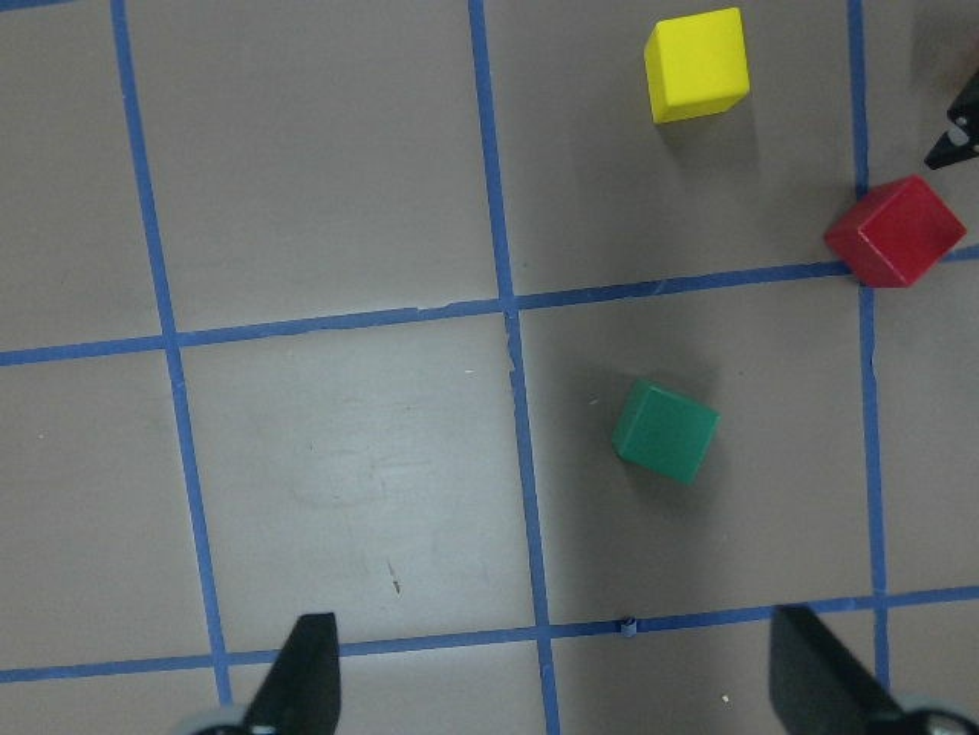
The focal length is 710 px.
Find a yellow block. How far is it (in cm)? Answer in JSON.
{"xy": [695, 54], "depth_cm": 41.7}
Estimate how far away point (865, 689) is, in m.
0.11
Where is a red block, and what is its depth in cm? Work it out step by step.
Location: (898, 230)
Edges: (862, 197), (927, 269)
Span in the image = √((927 − 862)² + (269 − 197)²) = 97 px
Actual span ≈ 6.2 cm
Depth = focal length × actual span / span in the image = 710 × 6.2 / 97 = 45.4 cm
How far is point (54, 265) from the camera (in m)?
0.49
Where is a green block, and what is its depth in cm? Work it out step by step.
Location: (664, 429)
Edges: (622, 415), (706, 448)
Span in the image = √((706 − 622)² + (448 − 415)²) = 90 px
Actual span ≈ 5.6 cm
Depth = focal length × actual span / span in the image = 710 × 5.6 / 90 = 44.2 cm
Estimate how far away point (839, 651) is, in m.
0.12
